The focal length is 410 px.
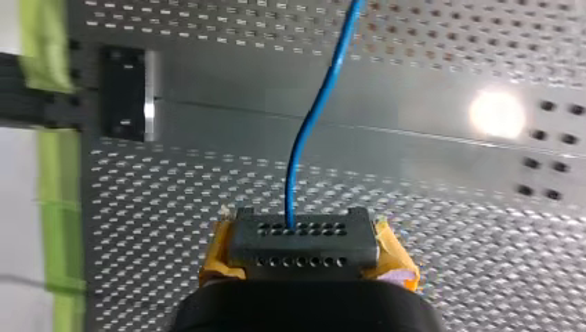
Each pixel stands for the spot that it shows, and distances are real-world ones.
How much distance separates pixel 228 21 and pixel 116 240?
28.9cm

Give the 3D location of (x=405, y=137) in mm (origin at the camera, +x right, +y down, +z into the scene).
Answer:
(119, -43, 446)

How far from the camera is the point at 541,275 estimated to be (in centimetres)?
47.3

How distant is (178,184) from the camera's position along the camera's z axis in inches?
18.94

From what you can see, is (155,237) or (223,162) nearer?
(223,162)

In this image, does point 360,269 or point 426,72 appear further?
point 426,72

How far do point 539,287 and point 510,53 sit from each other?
0.264 meters

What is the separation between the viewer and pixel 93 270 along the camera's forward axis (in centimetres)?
52.0

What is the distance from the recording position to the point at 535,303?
48.2cm

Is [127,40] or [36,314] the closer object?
[127,40]

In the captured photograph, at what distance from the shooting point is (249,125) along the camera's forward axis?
17.95 inches

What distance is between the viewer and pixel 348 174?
46.1 centimetres

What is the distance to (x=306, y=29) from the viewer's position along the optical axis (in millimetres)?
425

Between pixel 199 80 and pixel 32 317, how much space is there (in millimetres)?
391

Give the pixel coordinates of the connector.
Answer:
(304, 242)

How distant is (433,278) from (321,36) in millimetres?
300

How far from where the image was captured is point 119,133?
46.5cm

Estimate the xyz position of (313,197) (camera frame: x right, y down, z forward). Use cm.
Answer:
(2.1, 2.2, 47.1)
